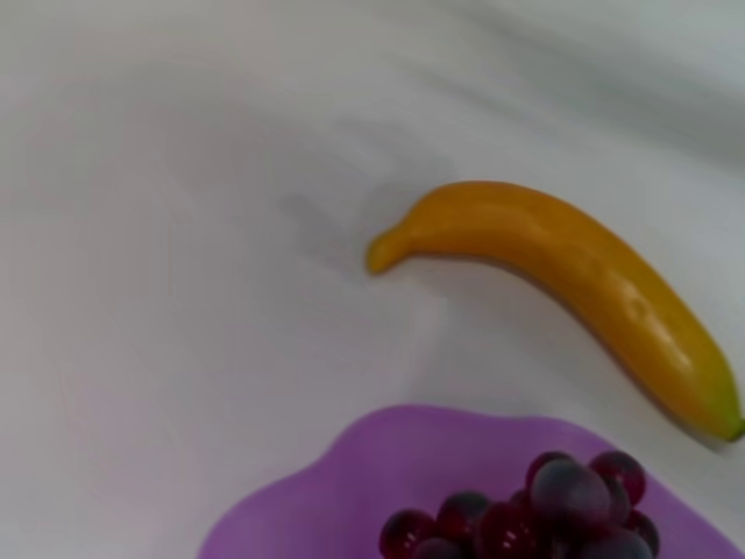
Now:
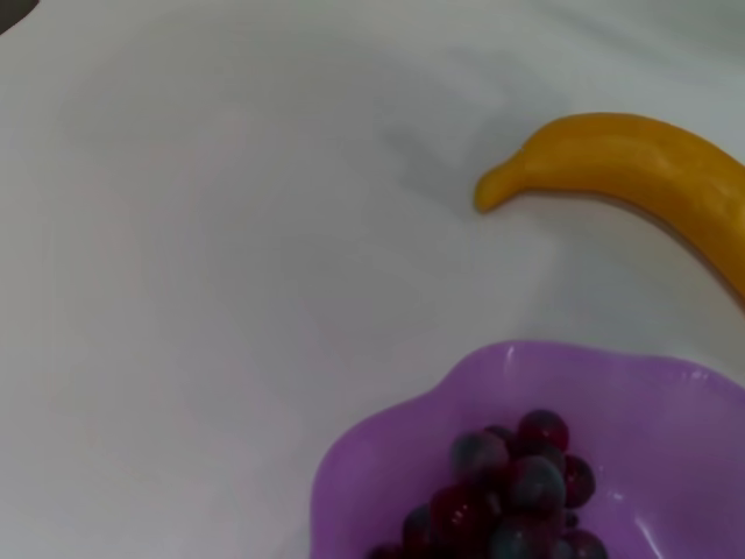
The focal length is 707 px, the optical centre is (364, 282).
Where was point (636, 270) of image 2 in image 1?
[516, 328]
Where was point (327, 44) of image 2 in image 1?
[223, 114]
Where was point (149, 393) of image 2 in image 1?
[33, 471]
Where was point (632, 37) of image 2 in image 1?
[510, 108]
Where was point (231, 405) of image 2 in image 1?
[118, 480]
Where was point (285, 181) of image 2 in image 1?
[179, 248]
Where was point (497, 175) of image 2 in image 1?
[385, 240]
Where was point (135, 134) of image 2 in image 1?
[24, 204]
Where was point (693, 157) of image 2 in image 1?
[561, 223]
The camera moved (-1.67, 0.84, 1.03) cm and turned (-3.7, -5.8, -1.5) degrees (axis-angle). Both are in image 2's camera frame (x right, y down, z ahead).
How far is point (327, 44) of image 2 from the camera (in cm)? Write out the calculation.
In image 1: (223, 114)
Lens distortion: small
Without the rotation = (223, 114) rotated by (3.7, 5.8, 1.5) degrees = (299, 65)
Disparity in x = 299 - 327 = -28 px
Pixels from centre = 299 - 364 = -65 px
Depth = (focal length × move right - pixels from centre × move ahead) / disparity = (707 × (-1.67) - (-65) × 1.03) / (-28) = (-1180.69 - (-66.95)) / (-28) = -1113.74 / (-28) = 39.8 cm
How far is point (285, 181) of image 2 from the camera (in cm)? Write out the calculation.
In image 1: (179, 248)
Lens distortion: small
Without the rotation = (179, 248) rotated by (3.7, 5.8, 1.5) degrees = (255, 199)
Disparity in x = 255 - 285 = -30 px
Pixels from centre = 255 - 364 = -109 px
Depth = (focal length × move right - pixels from centre × move ahead) / disparity = (707 × (-1.67) - (-109) × 1.03) / (-30) = (-1180.69 - (-112.27)) / (-30) = -1068.42 / (-30) = 35.6 cm
